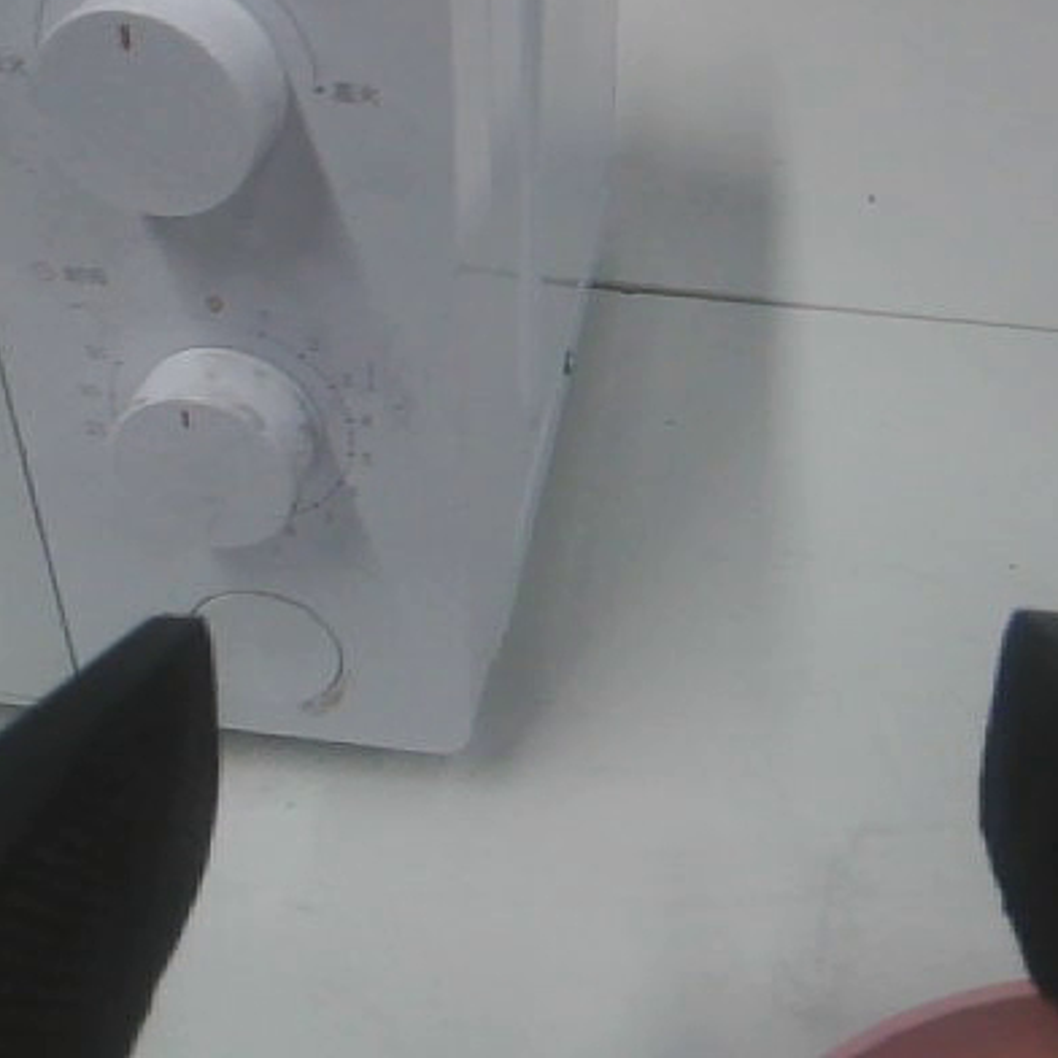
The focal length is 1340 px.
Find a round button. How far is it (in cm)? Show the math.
Position in the image: (157, 85)
Opposite edges: (72, 180), (243, 8)
Size in pixels = sqrt((243 - 72)**2 + (180 - 8)**2) = 243 px
Actual size ~ 4.1 cm
Distance = focal length * actual size / size in pixels = 1340 * 4.1 / 243 = 22.6 cm
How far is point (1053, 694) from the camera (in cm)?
10.6
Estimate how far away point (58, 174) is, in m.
0.24
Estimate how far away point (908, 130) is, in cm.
68.2
